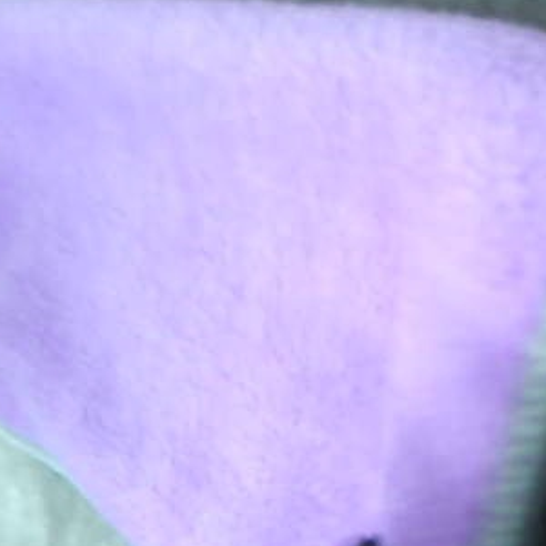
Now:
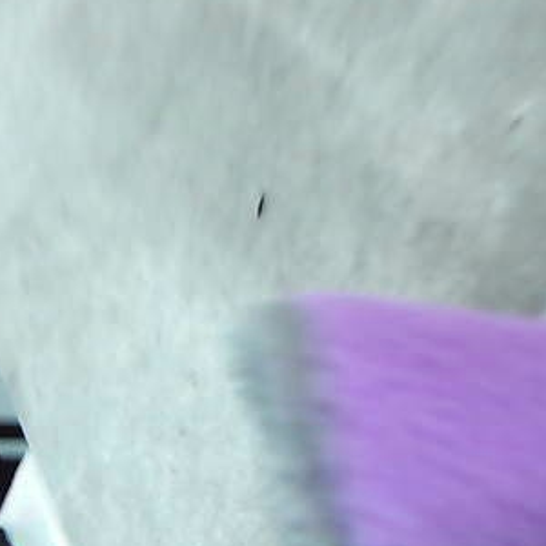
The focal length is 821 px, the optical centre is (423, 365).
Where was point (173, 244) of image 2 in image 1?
out of view
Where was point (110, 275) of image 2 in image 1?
out of view
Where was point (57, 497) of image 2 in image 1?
out of view
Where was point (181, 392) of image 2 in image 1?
out of view
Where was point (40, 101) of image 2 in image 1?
out of view
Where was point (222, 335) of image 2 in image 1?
out of view
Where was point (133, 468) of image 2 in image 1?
out of view
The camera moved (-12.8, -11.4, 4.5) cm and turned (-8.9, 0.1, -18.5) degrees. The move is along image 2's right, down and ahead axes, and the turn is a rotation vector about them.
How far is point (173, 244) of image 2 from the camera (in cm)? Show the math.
Same point in image 1: out of view, so can't triangulate
Estimated depth: about 32.9 cm
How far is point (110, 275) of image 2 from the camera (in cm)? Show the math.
Same point in image 1: out of view, so can't triangulate
Estimated depth: about 36.5 cm
